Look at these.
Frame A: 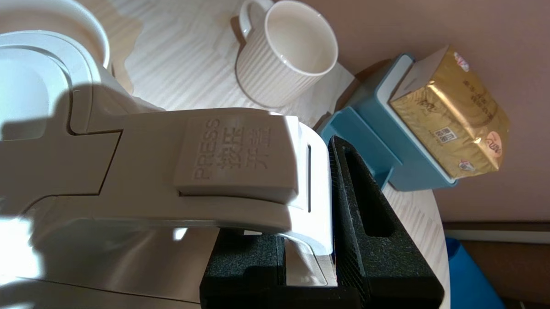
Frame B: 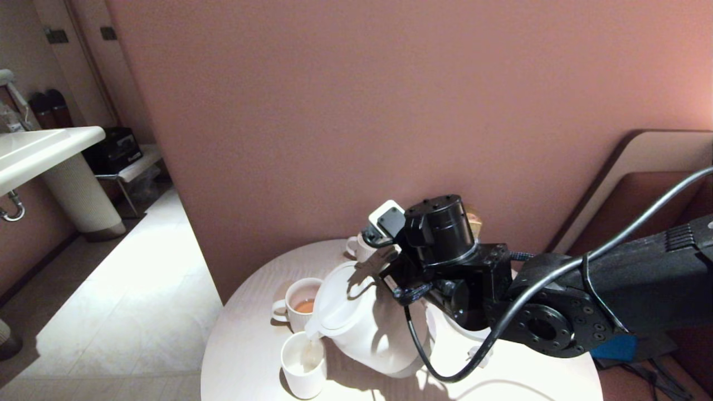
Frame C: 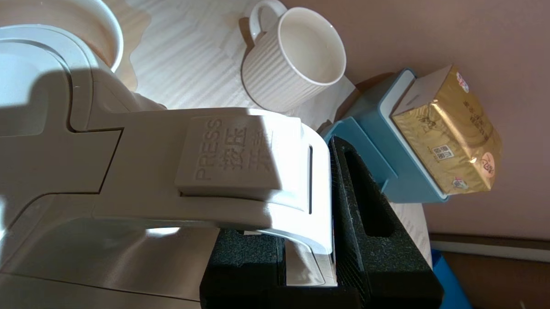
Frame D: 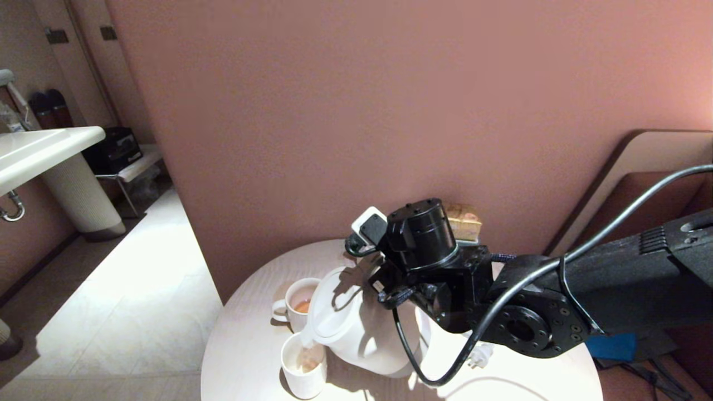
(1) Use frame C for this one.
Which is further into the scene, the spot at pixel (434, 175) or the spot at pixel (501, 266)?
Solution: the spot at pixel (501, 266)
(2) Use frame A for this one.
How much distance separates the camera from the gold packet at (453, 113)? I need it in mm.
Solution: approx. 314 mm
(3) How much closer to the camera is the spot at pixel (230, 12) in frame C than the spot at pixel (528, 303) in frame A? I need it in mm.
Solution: 354 mm
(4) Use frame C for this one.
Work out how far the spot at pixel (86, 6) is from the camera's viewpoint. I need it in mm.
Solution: approx. 202 mm
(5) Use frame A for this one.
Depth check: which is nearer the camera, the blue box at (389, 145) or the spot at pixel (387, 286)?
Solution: the spot at pixel (387, 286)
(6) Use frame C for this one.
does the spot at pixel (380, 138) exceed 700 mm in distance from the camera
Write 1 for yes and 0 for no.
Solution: 0
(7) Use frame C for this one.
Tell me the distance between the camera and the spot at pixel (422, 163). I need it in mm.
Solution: approx. 376 mm
